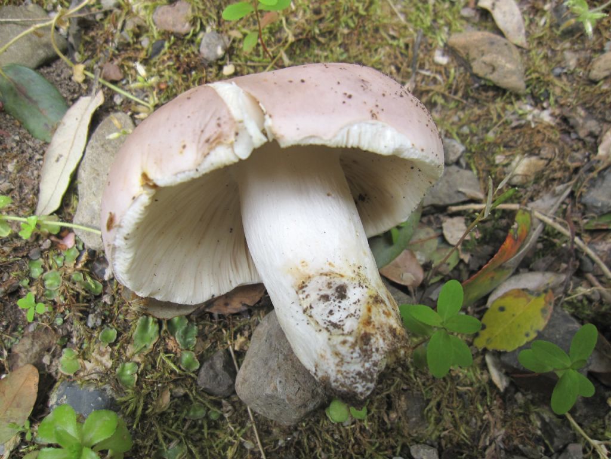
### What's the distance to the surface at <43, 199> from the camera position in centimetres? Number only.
18.6

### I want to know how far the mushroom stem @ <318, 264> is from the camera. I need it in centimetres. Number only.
14.3

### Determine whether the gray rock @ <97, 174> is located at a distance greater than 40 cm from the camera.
No

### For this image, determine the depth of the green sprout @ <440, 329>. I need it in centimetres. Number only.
15.5

